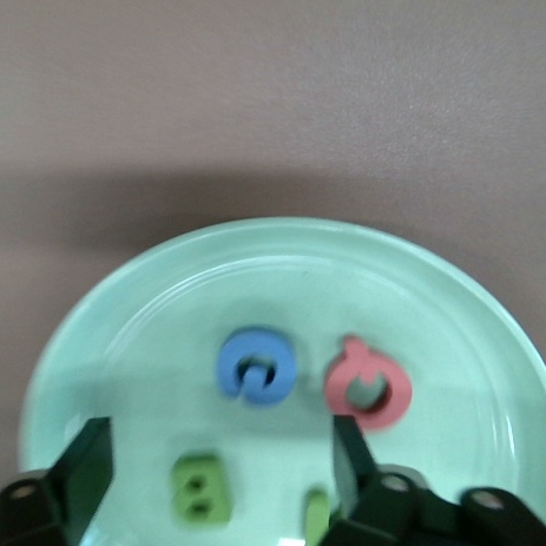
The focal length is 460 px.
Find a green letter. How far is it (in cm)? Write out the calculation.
Pixel: (199, 488)
Endpoints: (199, 454), (202, 523)
Apparent size = √((202 − 199)² + (523 − 454)²) = 69 px
Actual size ≈ 3.0 cm
Distance = focal length × actual size / apparent size = 460 × 3.0 / 69 = 20.0 cm
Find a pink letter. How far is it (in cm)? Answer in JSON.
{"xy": [370, 383], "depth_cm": 17.7}
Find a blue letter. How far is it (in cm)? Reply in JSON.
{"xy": [252, 366], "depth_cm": 18.0}
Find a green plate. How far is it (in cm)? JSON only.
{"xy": [295, 275], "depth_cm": 17.0}
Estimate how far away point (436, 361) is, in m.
0.173
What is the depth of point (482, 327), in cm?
15.7
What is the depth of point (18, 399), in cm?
19.9
